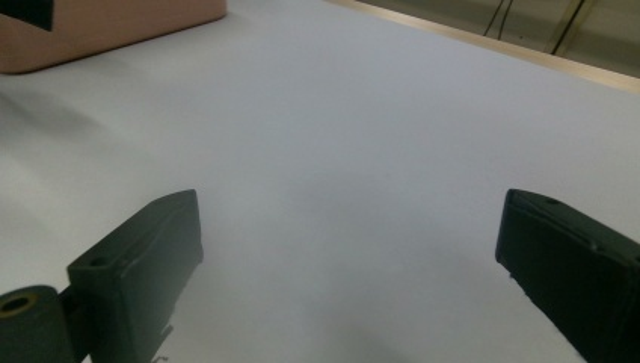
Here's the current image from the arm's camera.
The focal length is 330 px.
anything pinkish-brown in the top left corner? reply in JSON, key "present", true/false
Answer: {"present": true}
Depth comparison between the point at (x=103, y=197) and the point at (x=302, y=342): which is farther? Return JSON.
Answer: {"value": "point at (x=103, y=197)"}
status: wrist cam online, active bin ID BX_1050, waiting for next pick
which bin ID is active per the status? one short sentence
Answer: The active bin ID is BX_1050.
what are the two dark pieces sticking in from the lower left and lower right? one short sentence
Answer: They're the fingers of the gripper.
Quick check: how far is the point at (x=326, y=85) from the spot near (x=106, y=26) (cm)? Roughly is fine. Return JSON.
Answer: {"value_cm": 22}
quick q: the spot near (x=106, y=26) farther from cam than the point at (x=118, y=177)? Return JSON.
Answer: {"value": true}
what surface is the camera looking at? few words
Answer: A plain white tabletop
I want to know how far the point at (x=101, y=80) is from the camera. Give it in cm. Roughly is fine. Return JSON.
Answer: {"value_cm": 29}
